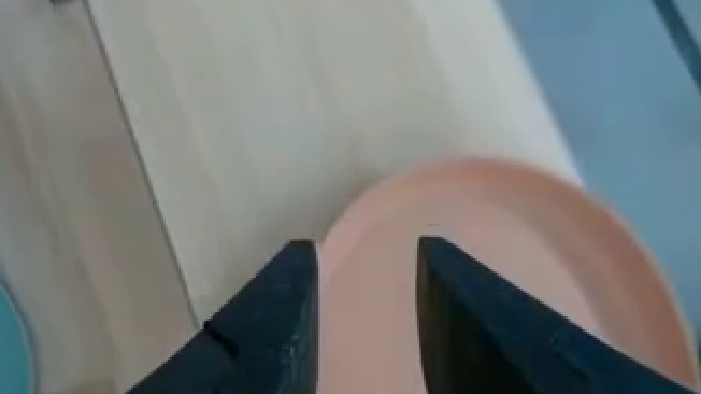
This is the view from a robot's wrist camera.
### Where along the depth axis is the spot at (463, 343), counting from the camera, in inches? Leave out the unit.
3.3

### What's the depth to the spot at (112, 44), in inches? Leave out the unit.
11.3

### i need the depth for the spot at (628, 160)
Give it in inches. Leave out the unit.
66.6

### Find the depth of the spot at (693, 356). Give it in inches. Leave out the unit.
12.7

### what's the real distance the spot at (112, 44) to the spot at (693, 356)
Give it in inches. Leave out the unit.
11.3

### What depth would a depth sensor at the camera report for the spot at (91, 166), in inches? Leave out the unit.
16.4

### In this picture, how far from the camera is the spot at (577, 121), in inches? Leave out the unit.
65.8

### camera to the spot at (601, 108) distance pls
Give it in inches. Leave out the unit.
67.0

